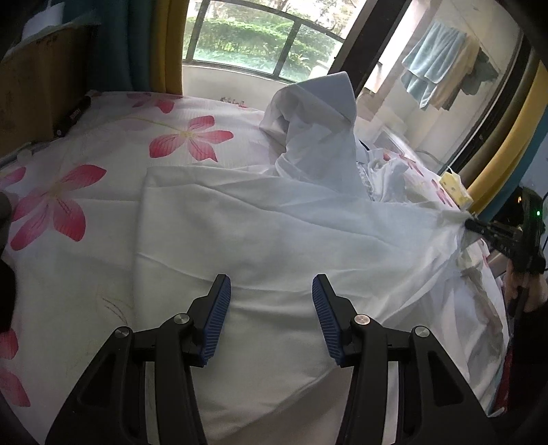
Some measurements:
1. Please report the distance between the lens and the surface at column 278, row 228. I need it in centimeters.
16.1
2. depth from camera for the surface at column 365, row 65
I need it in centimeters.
31.8
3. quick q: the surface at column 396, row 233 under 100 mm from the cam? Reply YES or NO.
NO.
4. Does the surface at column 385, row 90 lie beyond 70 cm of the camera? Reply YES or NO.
YES.
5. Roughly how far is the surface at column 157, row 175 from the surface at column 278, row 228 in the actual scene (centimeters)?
11.3
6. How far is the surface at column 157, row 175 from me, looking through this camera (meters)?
0.160
